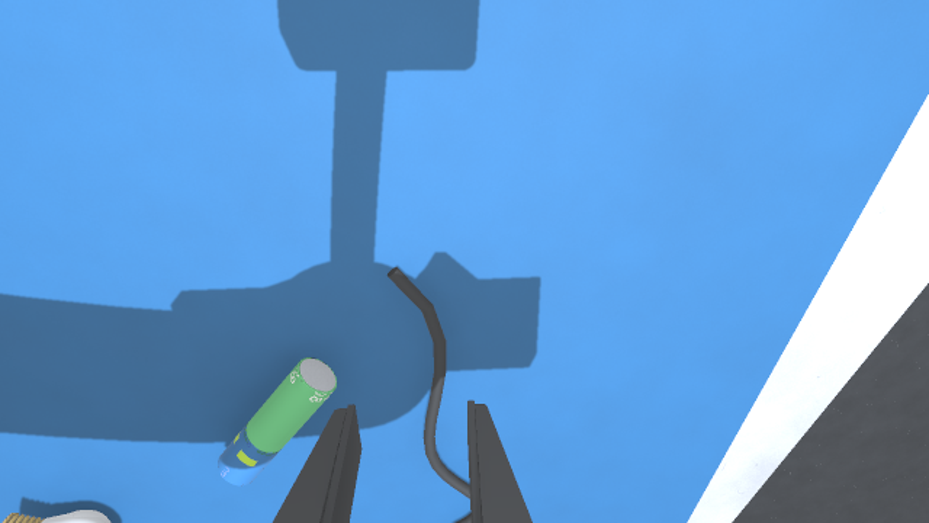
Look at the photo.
Please state the horizontal and vertical adjustment that aligns the gripper's axis with point (128, 516).
=> Left by 15.0 centimeters, down by 14.7 centimeters
Please state the horizontal and vertical adjustment that aligns the gripper's axis with point (350, 112).
=> Left by 2.4 centimeters, up by 4.5 centimeters
Please state the horizontal and vertical adjustment that aligns the gripper's axis with point (57, 483).
=> Left by 17.5 centimeters, down by 12.2 centimeters
pointing line of jaws within 4.1 centimeters of the battery
Write 1 for yes and 0 for no.
=> 0
